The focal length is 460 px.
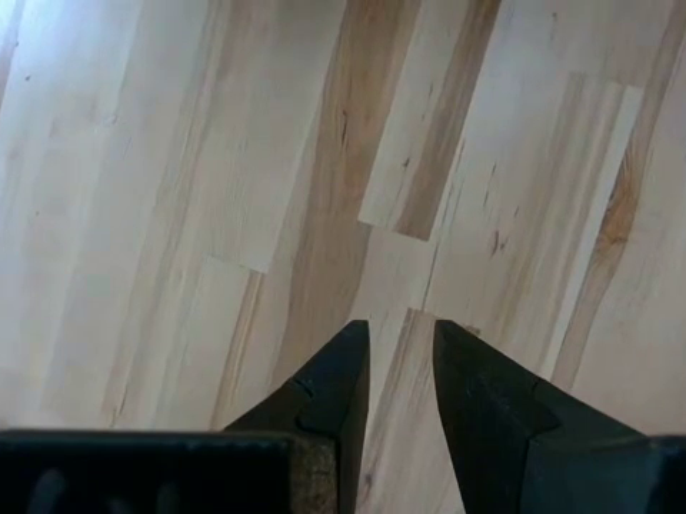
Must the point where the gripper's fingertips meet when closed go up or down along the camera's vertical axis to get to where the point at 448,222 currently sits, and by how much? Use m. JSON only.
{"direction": "up", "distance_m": 0.040}

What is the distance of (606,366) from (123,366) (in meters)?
0.30

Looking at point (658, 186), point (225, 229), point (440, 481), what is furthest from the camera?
point (225, 229)

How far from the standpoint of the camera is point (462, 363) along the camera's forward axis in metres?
0.08

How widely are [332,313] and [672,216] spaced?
0.642 feet

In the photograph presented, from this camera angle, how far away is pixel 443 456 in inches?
10.47

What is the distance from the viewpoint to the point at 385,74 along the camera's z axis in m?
0.27

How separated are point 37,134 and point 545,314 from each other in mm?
349

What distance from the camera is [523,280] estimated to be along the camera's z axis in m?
0.26

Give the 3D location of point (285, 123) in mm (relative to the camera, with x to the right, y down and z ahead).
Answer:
(-35, -82, 286)

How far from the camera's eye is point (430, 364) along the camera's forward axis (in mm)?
267

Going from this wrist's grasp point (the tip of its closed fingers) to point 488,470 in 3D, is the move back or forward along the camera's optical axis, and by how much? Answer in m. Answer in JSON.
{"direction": "back", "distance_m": 0.037}

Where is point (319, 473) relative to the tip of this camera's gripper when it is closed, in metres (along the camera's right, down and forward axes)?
(-0.018, 0.001, -0.065)

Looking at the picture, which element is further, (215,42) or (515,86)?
(215,42)

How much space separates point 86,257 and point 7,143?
0.10 metres

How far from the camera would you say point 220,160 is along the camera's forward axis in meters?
0.29

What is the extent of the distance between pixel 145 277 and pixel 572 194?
0.875ft

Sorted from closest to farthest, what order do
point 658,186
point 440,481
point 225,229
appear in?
point 658,186 < point 440,481 < point 225,229

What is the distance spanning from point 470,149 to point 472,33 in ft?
0.22

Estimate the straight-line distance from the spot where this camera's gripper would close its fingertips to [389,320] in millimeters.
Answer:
165

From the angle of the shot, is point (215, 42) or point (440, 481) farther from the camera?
point (215, 42)

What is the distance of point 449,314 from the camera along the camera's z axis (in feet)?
0.87

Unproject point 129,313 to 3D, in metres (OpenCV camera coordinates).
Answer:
(-0.140, 0.037, 0.311)

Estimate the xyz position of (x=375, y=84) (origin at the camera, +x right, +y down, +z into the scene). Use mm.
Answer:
(19, -102, 273)

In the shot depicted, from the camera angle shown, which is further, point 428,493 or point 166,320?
point 166,320

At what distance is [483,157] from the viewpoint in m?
0.26

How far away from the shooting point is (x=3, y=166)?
331 millimetres
